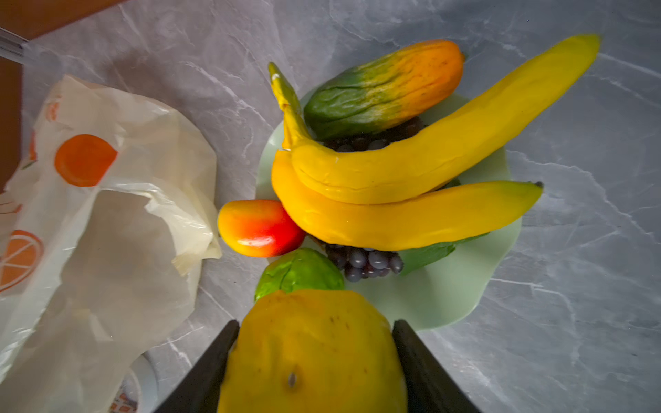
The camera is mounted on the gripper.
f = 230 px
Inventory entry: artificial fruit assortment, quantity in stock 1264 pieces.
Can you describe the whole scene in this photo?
A pale green dish piled with fruit, including long yellow banana-like pieces, dark grapes and a green-orange fruit, sits on a grey surface. A whitish plastic bag with orange printed designs lies to the left. At the bottom, dark gripper fingers are on either side of a large yellow fruit.
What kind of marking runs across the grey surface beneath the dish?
Pale, marble-like veins
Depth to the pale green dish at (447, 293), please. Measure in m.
0.20m
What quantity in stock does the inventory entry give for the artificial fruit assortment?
1264 pieces
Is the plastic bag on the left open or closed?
The plastic bag is open.
